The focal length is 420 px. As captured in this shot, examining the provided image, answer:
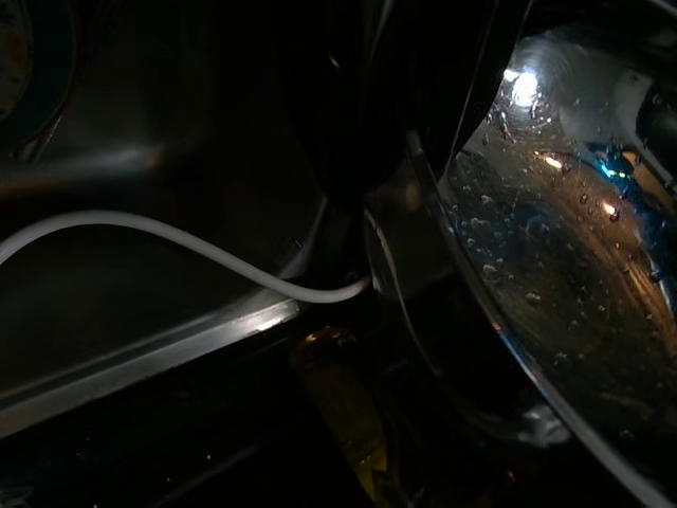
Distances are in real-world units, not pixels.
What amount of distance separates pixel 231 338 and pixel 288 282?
66 mm

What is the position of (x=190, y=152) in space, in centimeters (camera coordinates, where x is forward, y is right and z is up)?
(38.6, -13.7, 10.0)

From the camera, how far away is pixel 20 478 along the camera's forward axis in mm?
283

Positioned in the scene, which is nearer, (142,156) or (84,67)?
(84,67)

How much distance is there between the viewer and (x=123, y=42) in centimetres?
30.6

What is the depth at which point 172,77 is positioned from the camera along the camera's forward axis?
1.142ft

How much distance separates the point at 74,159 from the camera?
1.142 feet

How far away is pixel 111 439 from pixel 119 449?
1.5 centimetres

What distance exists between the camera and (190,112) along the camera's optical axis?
37.3cm

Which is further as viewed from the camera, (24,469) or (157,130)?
(157,130)

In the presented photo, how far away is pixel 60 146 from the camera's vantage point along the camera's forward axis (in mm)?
335

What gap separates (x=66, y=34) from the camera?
26.2 cm

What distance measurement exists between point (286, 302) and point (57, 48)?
241 millimetres

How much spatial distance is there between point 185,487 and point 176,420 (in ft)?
0.18

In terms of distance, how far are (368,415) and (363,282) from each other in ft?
0.44

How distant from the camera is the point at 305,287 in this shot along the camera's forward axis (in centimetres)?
36.6

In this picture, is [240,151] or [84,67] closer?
[84,67]

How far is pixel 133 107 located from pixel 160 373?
22.0 cm

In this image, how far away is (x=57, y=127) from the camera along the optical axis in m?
0.32

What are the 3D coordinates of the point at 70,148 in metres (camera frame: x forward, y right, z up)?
(0.341, -0.221, 0.093)

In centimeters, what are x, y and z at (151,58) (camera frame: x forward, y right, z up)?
(32.8, -14.8, 16.1)
